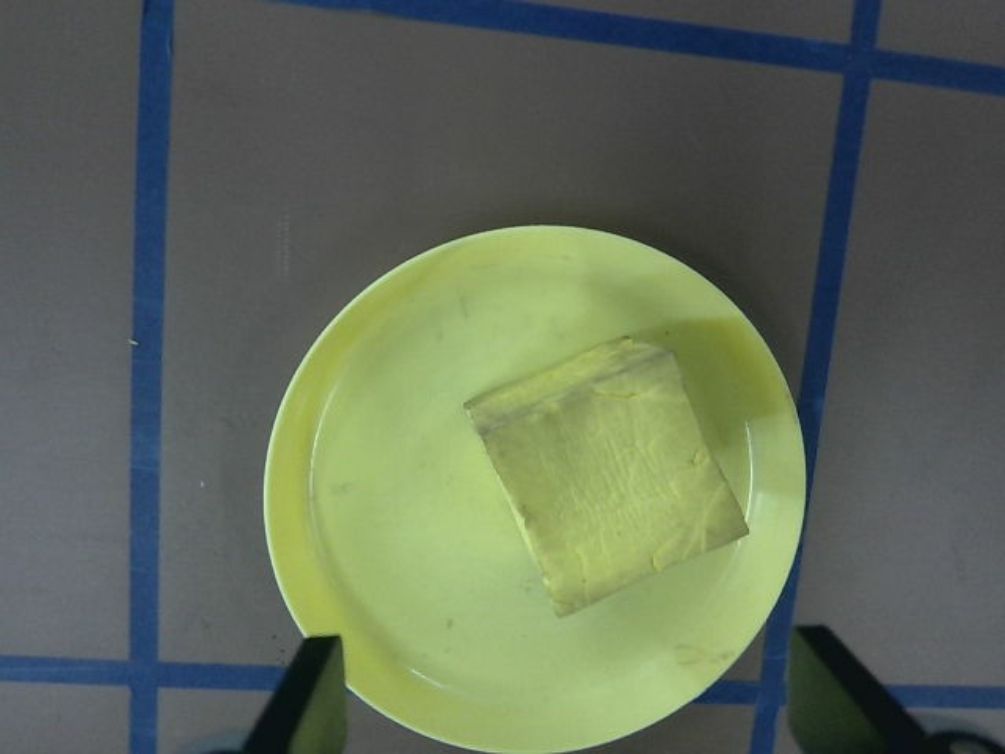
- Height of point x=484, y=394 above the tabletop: 0.000 m
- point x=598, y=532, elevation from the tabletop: 0.060 m
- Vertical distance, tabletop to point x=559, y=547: 0.060 m
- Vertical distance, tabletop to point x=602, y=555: 0.060 m
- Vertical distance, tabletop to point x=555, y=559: 0.060 m
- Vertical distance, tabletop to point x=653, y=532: 0.060 m
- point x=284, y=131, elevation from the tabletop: 0.000 m
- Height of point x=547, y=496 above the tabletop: 0.059 m
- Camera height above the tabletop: 0.254 m
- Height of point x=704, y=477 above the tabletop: 0.059 m
